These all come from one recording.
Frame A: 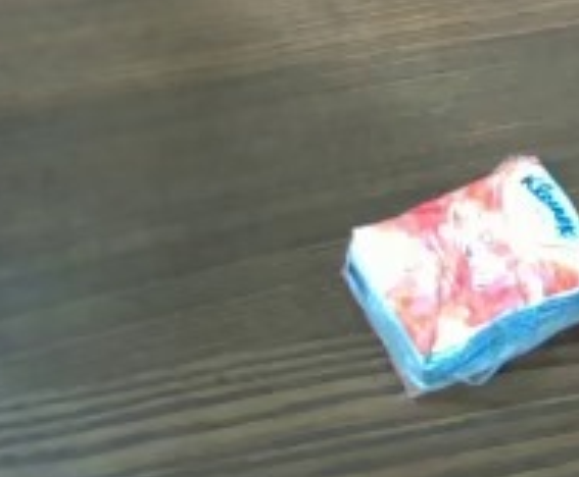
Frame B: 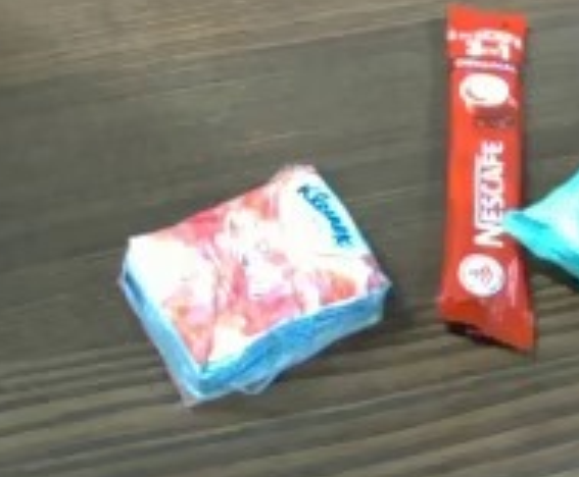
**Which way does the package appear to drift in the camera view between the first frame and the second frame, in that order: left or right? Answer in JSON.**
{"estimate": "left"}

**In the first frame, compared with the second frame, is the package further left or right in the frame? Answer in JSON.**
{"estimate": "right"}

